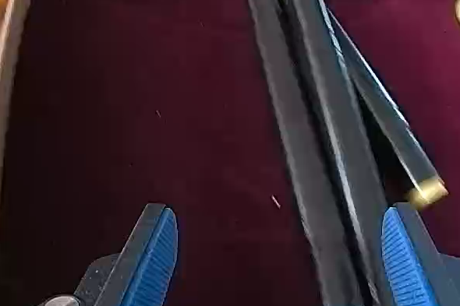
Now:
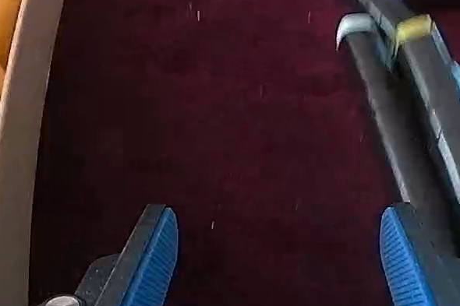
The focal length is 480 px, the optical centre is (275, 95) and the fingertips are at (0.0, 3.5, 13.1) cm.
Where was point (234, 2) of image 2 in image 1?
out of view
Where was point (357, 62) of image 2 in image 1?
[251, 4]
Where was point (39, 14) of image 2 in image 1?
out of view
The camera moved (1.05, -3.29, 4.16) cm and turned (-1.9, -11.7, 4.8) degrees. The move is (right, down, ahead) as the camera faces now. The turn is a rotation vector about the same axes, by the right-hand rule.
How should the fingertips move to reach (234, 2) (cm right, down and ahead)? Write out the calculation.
Match in image 1: out of view, so can't triangulate
Depth ≈ 17.8 cm
Right of the camera = (x - centre x) × depth / focal length = (234 - 275) × 17.8 / 480 = -1.5 cm
Down from the camera = (y - centre y) × depth / focal length = (2 - 95) × 17.8 / 480 = -3.4 cm
Offset = (right, down, depth) - fingertips = (-1.5, -3.4, 17.8) - (0.0, 3.5, 13.1) = (-1.5, -6.9, 4.7) cm
Between the fingers? no
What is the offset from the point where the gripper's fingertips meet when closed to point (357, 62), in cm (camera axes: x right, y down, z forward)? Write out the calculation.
Match in image 1: (251, 4)
Lens distortion: small
Corrected for the turn = (251, 4) rotated by (1.9, 11.7, -4.8) degrees = (341, -15)
Disparity in y = -15 - 62 = -77 px
Pixels from centre = -15 - 95 = -110 px
Depth = (focal length × move down - pixels from centre × move ahead) / disparity = (480 × (-3.29) - (-110) × 4.16) / (-77) = (-1579.2 - (-457.6)) / (-77) = -1121.6 / (-77) = 14.6 cm
Right of the camera = (x - centre x) × depth / focal length = (357 - 275) × 14.6 / 480 = 2.5 cm
Down from the camera = (y - centre y) × depth / focal length = (62 - 95) × 14.6 / 480 = -1.0 cm
Offset = (right, down, depth) - fingertips = (2.5, -1.0, 14.6) - (0.0, 3.5, 13.1) = (2.5, -4.5, 1.5) cm
Between the fingers? no
